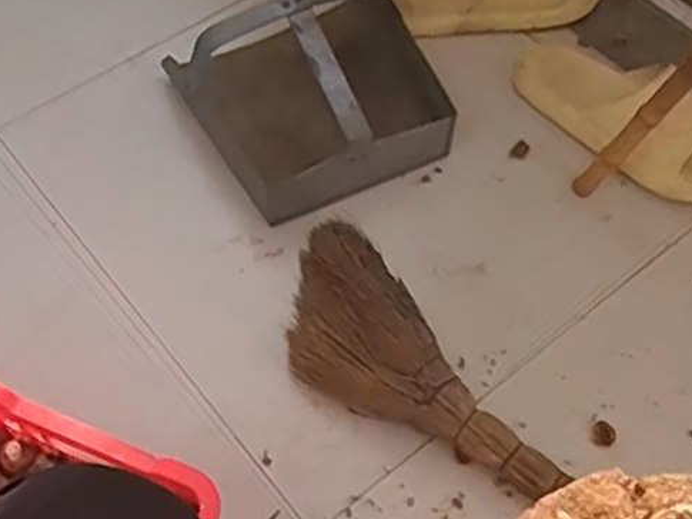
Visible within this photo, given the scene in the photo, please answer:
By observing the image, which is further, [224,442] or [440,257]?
[440,257]

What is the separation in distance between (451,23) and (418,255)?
0.332 m

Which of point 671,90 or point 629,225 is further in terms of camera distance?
point 629,225

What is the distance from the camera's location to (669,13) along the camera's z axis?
1.079 meters

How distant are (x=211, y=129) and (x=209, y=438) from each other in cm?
37.7

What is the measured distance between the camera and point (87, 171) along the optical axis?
99.6cm

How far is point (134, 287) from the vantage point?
2.970 ft

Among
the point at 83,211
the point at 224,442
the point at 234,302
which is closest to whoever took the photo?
the point at 224,442

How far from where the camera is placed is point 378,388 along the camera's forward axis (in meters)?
0.819

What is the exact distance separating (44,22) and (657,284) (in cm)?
96.6

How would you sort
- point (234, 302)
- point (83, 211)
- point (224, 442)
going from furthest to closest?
1. point (83, 211)
2. point (234, 302)
3. point (224, 442)

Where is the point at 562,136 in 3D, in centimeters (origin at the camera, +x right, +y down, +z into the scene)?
(25.3, -14.4, 101.9)

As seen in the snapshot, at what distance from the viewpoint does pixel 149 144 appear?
3.308ft

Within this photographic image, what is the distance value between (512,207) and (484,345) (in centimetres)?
18.0

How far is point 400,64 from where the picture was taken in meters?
1.051

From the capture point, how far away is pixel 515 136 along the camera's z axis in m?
1.021

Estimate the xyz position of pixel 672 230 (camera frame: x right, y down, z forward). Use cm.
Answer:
(35.8, -3.2, 95.7)

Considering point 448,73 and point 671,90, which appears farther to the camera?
point 448,73

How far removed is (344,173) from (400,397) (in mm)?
254

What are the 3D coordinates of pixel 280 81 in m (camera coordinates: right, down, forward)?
(-0.077, -0.207, 1.022)

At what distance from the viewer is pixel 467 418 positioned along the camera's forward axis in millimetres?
798

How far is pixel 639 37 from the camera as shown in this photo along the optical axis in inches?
43.09

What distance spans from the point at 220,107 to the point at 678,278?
54.3 centimetres
